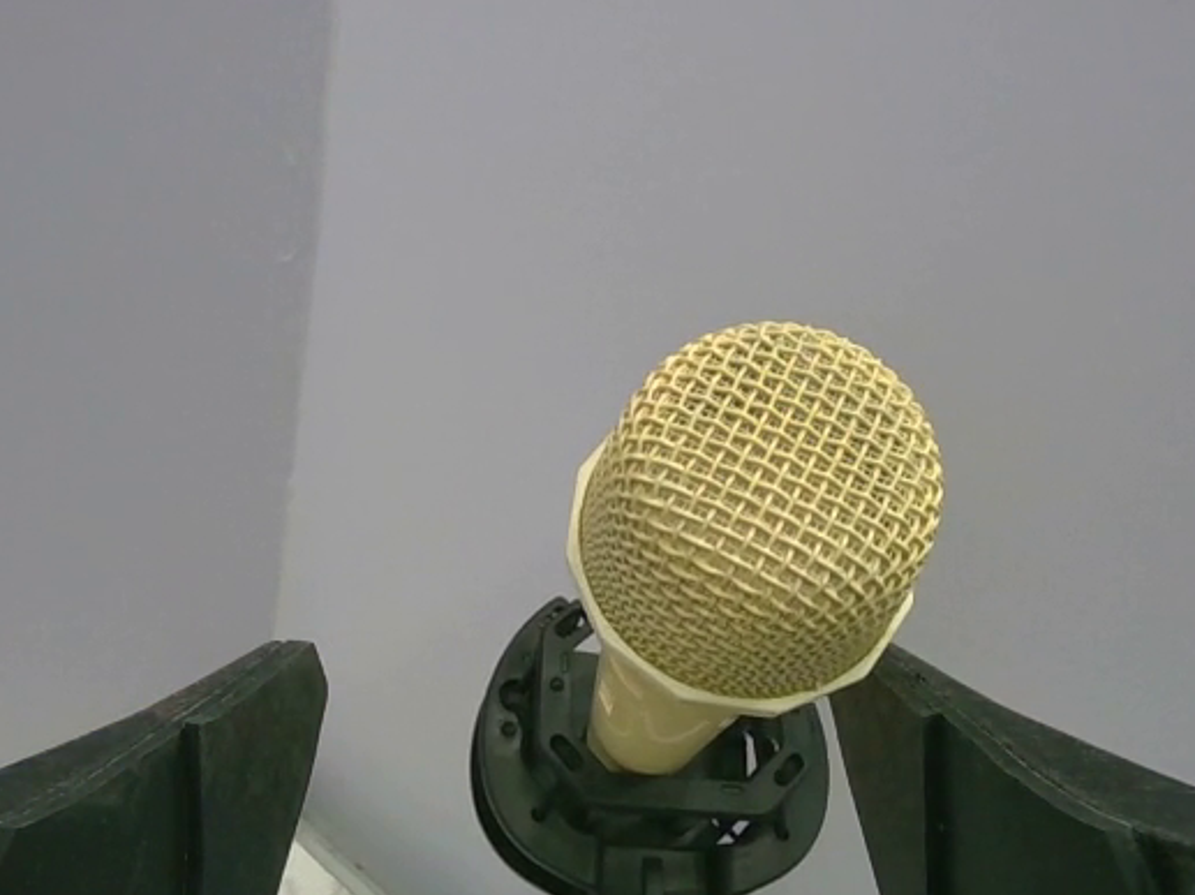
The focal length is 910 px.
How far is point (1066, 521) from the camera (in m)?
0.28
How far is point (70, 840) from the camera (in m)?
0.08
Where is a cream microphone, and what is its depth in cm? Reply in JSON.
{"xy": [756, 512], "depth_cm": 9.8}
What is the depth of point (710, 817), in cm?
24.8
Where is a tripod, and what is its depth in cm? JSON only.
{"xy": [648, 847], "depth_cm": 25.5}
